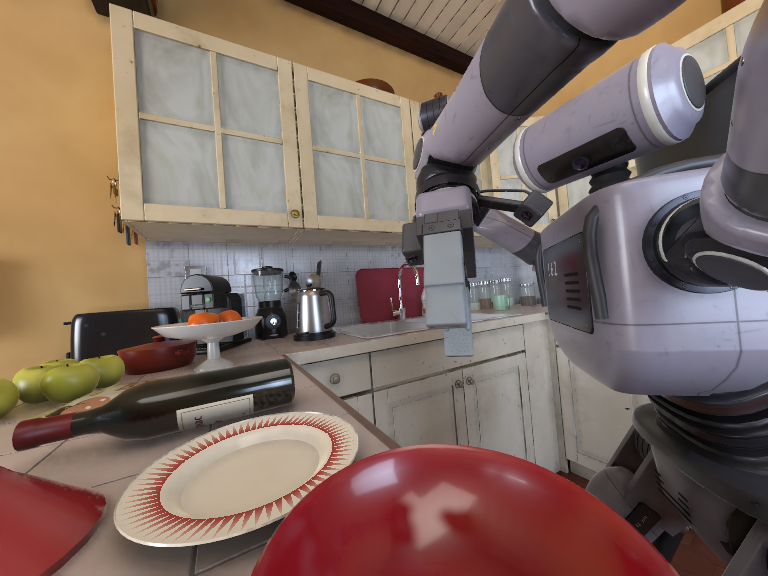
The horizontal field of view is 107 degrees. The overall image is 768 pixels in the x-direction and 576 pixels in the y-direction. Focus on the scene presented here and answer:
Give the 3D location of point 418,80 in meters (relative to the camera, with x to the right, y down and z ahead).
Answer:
(0.250, -1.502, 2.064)

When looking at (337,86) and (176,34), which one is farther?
(337,86)

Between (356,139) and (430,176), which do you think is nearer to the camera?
(430,176)

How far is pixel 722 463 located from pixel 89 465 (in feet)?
2.654

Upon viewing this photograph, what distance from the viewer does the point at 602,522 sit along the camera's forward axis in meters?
0.144

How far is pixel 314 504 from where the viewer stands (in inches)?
6.73

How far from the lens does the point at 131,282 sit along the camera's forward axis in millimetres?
1224

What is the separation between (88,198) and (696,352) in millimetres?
1843

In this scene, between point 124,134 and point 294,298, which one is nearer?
point 124,134

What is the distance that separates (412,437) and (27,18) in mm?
2253

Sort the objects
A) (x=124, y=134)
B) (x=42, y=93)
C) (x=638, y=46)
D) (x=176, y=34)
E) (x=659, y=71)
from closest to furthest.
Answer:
(x=659, y=71)
(x=124, y=134)
(x=176, y=34)
(x=42, y=93)
(x=638, y=46)

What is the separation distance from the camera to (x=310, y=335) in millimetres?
1179

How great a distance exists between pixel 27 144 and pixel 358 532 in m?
1.788

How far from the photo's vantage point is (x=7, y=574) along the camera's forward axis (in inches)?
6.81

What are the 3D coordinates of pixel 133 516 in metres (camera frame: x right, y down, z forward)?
(-0.183, 0.167, 0.208)

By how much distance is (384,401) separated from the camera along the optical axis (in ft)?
3.621

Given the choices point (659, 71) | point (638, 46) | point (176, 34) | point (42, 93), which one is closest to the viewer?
point (659, 71)

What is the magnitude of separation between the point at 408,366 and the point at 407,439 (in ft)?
0.947

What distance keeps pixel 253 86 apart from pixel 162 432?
1342 millimetres

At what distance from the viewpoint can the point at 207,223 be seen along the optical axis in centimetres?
107.5

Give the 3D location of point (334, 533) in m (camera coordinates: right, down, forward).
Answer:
(-0.029, 0.145, 0.168)

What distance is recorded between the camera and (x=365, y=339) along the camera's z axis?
3.630 ft

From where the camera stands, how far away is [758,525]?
367 millimetres
